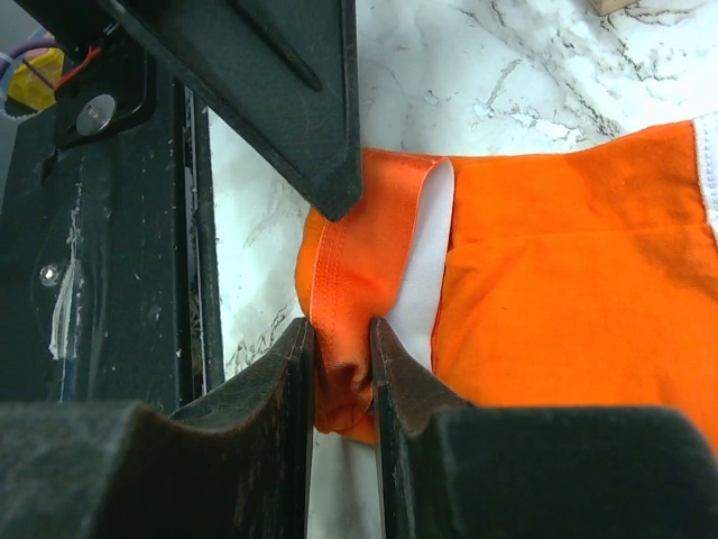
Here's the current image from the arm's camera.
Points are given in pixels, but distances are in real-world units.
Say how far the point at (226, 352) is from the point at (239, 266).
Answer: about 38 mm
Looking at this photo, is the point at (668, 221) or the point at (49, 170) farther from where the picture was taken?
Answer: the point at (49, 170)
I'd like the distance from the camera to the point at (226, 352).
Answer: about 184 mm
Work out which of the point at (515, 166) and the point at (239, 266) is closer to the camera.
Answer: the point at (515, 166)
